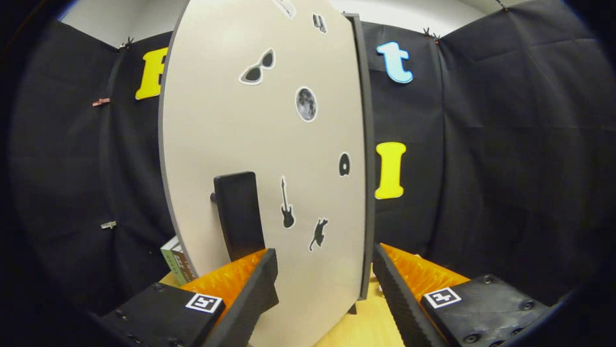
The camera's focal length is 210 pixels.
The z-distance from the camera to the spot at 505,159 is 64 cm.
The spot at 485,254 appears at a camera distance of 73 cm.
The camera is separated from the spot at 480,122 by 77 cm.
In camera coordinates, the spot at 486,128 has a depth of 74 cm.
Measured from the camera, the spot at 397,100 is 101 cm away.
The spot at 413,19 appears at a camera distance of 94 cm.
